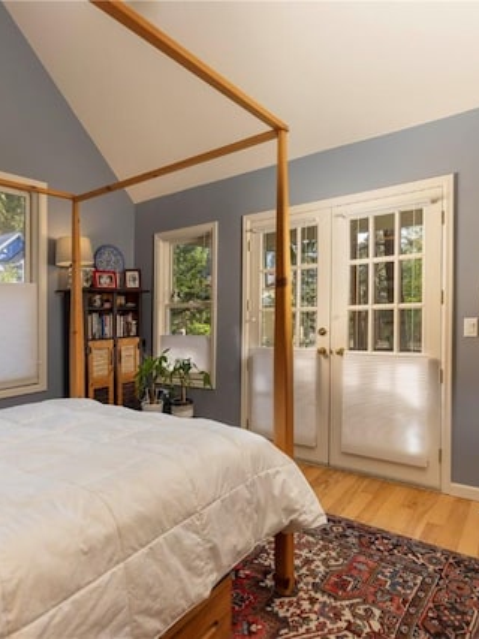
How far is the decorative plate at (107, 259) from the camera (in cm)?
412.3
